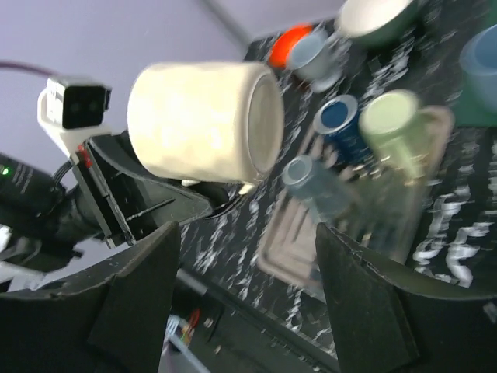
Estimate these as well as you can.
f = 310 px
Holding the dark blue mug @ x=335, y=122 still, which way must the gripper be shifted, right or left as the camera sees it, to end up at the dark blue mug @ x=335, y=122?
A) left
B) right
B
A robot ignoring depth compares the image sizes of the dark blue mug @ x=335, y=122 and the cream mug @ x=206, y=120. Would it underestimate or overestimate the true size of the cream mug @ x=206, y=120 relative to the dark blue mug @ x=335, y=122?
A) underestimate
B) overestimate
B
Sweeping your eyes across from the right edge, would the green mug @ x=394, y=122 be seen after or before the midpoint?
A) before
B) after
A
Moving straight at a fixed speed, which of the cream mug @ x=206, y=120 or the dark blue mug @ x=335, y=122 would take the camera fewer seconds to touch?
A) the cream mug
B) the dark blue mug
A
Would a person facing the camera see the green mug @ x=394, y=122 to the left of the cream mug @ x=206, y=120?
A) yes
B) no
A
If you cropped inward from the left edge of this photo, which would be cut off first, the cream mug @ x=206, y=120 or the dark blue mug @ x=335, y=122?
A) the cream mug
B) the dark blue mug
A
